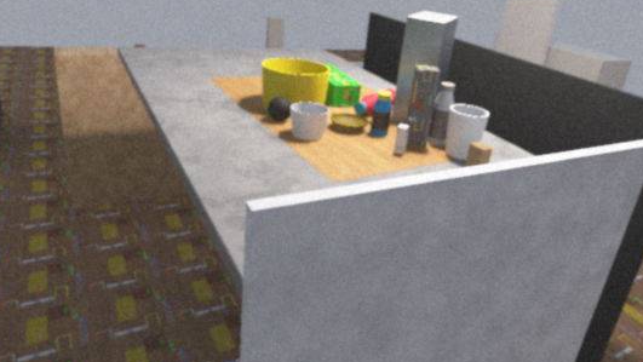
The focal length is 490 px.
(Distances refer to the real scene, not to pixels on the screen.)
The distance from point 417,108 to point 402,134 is 3in.
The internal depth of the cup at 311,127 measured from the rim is 2in.
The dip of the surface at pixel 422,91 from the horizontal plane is 90°.
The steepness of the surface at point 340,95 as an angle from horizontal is 89°.
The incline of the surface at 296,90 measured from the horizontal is 87°.
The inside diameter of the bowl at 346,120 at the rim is 3in.
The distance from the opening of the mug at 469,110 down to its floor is 4in.
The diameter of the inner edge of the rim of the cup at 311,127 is 3in.
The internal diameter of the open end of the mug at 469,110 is 3in.
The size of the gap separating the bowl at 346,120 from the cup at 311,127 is 1in.
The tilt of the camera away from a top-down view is 64°.
